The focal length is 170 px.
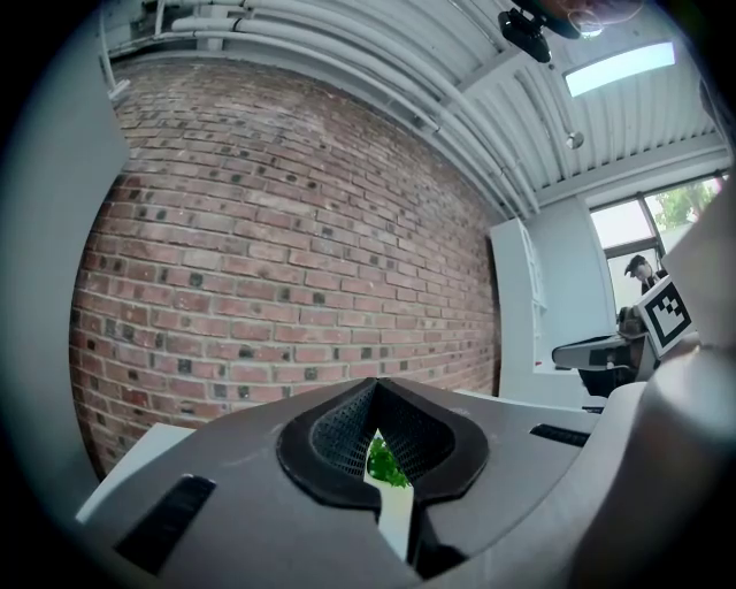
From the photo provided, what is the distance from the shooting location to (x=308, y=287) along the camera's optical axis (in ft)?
1.728

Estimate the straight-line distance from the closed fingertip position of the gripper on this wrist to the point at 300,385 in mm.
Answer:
474

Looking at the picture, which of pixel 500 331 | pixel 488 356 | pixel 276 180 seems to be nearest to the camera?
pixel 276 180

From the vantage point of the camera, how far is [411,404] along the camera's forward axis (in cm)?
7.6

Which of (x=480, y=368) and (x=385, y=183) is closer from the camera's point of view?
(x=385, y=183)

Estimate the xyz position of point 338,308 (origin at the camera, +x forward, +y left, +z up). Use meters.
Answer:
(0.568, 0.106, -0.049)

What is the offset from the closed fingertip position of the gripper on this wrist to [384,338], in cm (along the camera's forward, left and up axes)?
(53.6, -4.5, -11.6)

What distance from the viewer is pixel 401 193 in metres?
0.819

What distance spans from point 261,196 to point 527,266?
1.572 meters

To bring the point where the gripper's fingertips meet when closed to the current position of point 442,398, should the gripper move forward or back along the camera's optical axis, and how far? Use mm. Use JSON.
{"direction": "back", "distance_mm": 32}

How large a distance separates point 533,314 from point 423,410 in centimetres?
138.8

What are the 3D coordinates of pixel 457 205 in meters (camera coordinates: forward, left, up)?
(1.129, -0.639, 0.659)

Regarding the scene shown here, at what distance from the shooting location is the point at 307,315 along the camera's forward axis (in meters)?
0.511

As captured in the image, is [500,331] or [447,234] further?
[500,331]

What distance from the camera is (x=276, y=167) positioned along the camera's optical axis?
50.2cm

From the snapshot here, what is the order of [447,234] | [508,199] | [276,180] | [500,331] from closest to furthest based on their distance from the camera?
[276,180], [447,234], [500,331], [508,199]

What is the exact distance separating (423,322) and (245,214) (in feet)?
2.622

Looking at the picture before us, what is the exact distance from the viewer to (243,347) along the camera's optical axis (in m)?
0.402

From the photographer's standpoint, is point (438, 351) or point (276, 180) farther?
point (438, 351)

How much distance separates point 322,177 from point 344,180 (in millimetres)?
97

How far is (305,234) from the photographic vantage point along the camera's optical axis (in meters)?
0.538

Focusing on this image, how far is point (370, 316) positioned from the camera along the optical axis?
62.8 cm

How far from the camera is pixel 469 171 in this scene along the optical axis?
1348mm

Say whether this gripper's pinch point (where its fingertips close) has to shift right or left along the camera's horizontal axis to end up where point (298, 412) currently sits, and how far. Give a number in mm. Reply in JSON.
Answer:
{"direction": "left", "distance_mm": 40}

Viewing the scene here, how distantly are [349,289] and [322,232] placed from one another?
0.711 feet

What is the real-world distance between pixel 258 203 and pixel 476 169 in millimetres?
1796

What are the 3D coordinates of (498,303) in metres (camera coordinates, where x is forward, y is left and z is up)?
(1.286, -1.086, -0.076)
